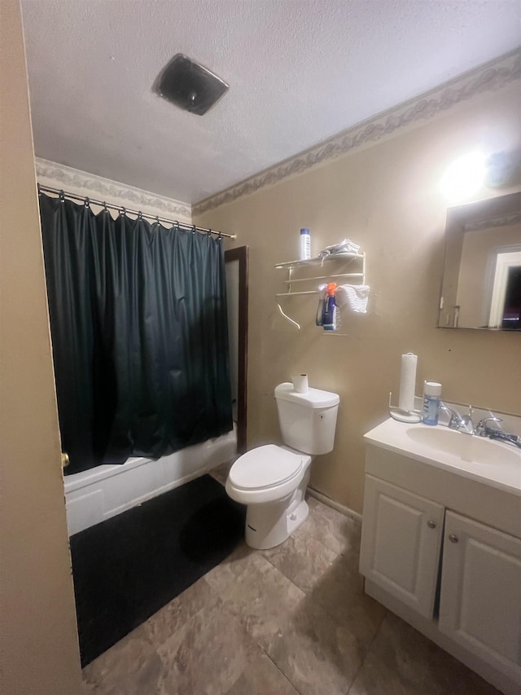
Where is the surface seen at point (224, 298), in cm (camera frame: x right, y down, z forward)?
(-29, -40, 222)

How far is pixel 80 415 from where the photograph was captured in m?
1.66

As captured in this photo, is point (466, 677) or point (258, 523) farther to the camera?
point (258, 523)

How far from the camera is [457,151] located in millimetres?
1191

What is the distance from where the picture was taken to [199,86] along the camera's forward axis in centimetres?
120

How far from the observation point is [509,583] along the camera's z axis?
0.84 meters

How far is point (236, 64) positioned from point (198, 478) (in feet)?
7.93

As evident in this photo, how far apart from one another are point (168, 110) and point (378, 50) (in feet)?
3.08

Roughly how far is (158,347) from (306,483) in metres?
1.33

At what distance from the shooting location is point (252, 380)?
7.28ft

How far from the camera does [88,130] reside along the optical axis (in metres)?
1.48

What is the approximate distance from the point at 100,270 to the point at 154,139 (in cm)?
82

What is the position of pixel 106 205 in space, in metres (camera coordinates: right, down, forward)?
(-0.94, -0.86, 1.66)

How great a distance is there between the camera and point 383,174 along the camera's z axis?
1.41m

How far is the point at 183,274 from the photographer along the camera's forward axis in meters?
2.01

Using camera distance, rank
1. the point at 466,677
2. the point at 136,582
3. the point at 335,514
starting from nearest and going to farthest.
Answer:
the point at 466,677 → the point at 136,582 → the point at 335,514

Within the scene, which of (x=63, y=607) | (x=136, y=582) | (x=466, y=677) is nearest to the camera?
(x=63, y=607)

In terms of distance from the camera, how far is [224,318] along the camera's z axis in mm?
2213

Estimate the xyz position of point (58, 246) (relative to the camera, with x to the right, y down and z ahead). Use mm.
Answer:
(-1140, -569, 1536)

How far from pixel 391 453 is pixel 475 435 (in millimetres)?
409

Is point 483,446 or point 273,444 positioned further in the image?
point 273,444

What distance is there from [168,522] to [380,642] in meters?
1.21
